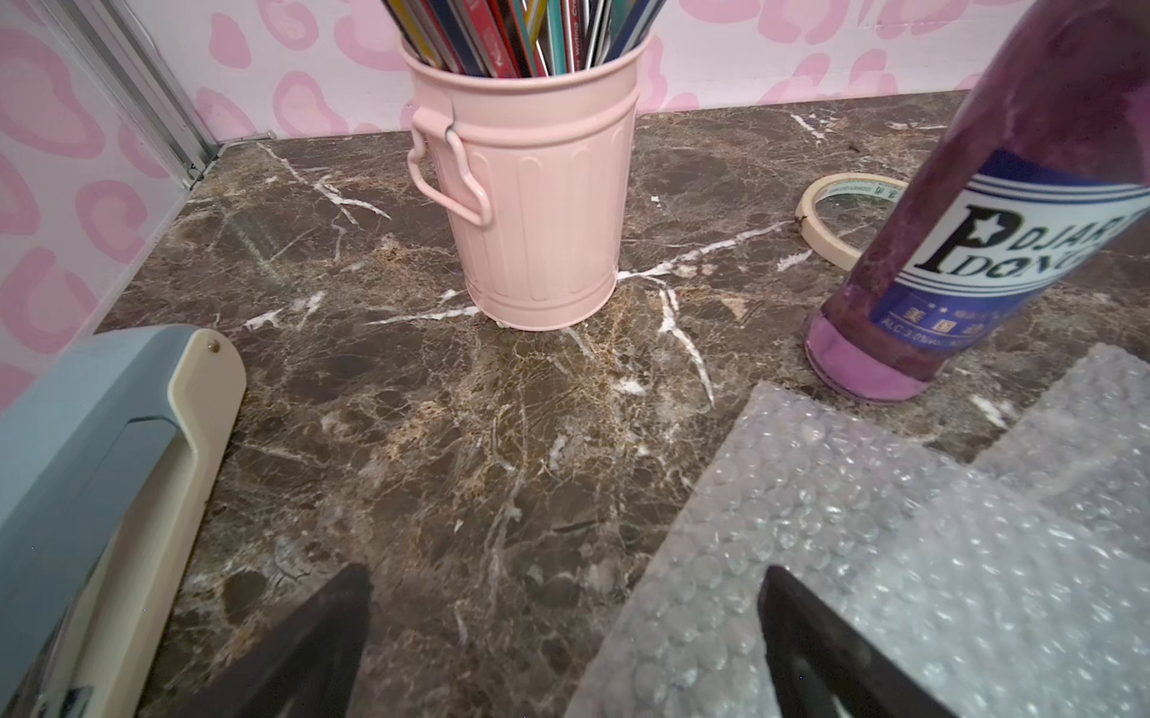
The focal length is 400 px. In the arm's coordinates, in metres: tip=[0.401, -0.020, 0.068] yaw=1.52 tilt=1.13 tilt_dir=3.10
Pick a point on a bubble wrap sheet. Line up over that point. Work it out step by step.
Bubble wrap sheet: pixel (956, 572)
Going straight down, the gripper lands at: (563, 620)
Offset right in the image ≈ 0.146 m
Offset up in the image ≈ 0.014 m
Image right, in the arm's axes = (cos(yaw), sin(yaw)) = (cos(1.52), sin(1.52)) = (0.051, 0.999)
Image up, in the arm's axes = (-sin(yaw), cos(yaw)) = (-0.999, 0.051)
Move = offset right × image right + offset up × image up = 0.146 × (0.051, 0.999) + 0.014 × (-0.999, 0.051) = (-0.007, 0.147) m
Target = tip + move = (0.401, -0.020) + (-0.007, 0.147) = (0.394, 0.127) m
Distance to move = √((-0.007)² + 0.147²) = 0.147 m
Lined up before the move (within 0.02 m)? 0.147 ≥ 0.02, so no
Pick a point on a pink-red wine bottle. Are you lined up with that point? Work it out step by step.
Pink-red wine bottle: pixel (1028, 188)
Going straight down, the gripper lands at: (563, 620)
Offset right in the image ≈ 0.126 m
Offset up in the image ≈ 0.082 m
Image right, in the arm's axes = (cos(yaw), sin(yaw)) = (cos(1.52), sin(1.52)) = (0.051, 0.999)
Image up, in the arm's axes = (-sin(yaw), cos(yaw)) = (-0.999, 0.051)
Move = offset right × image right + offset up × image up = 0.126 × (0.051, 0.999) + 0.082 × (-0.999, 0.051) = (-0.075, 0.130) m
Target = tip + move = (0.401, -0.020) + (-0.075, 0.130) = (0.326, 0.110) m
Distance to move = √((-0.075)² + 0.130²) = 0.150 m
Lined up (within 0.02 m)? 0.150 ≥ 0.02, so no
